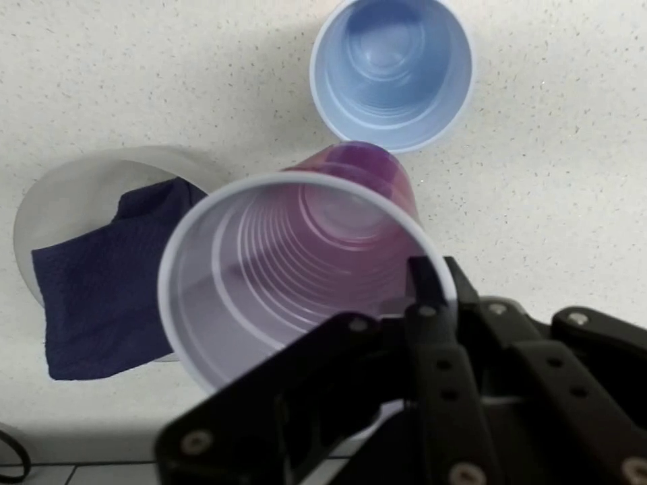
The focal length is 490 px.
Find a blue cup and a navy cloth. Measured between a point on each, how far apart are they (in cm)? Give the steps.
Blue cup: pixel (391, 62), depth ≈ 38.6 cm
Navy cloth: pixel (95, 270), depth ≈ 42.4 cm
Difference across the image ≈ 29.9 cm
Depth difference = 42.4 − 38.6 = 3.8 cm
Straight-line distance = √(difference across the image² + depth difference²) = √(29.9² + 3.8²) = 30.1 cm
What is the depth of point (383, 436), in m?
0.089
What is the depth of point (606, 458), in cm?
7.1
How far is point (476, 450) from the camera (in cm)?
7.3
